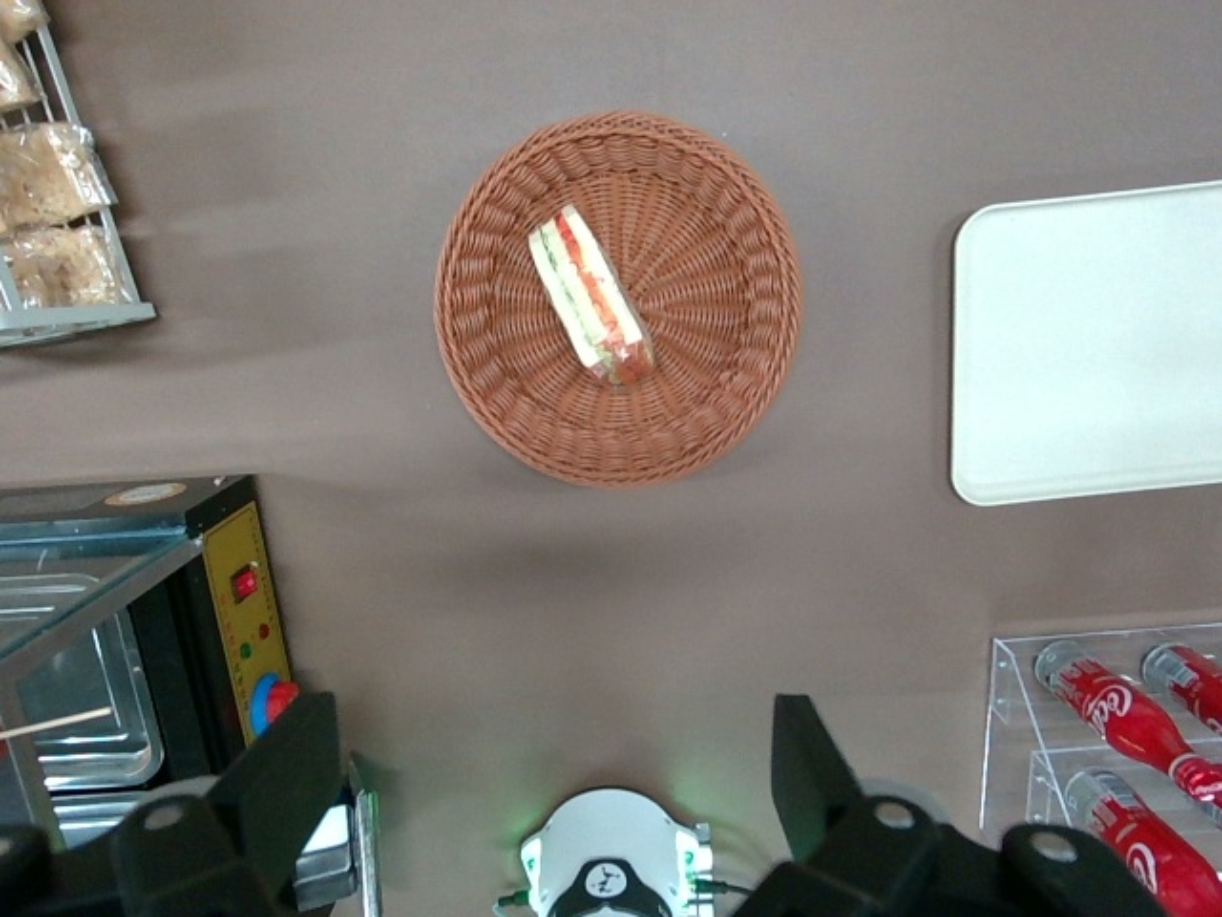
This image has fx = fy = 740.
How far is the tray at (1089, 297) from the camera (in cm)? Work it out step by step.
True size ≈ 26.4 cm
Edge pixels: (1086, 197), (1086, 493)
Size in the image = 493 - 197 = 296 px
Depth = focal length · true size / size in the image = 740 · 26.4 / 296 = 66.0 cm
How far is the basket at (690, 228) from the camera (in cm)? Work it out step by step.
True size ≈ 29.3 cm
Edge pixels: (618, 111), (618, 486)
Size in the image = 486 - 111 = 375 px
Depth = focal length · true size / size in the image = 740 · 29.3 / 375 = 57.8 cm
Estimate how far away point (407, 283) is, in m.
0.639
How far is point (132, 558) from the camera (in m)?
0.560
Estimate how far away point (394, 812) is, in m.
0.781
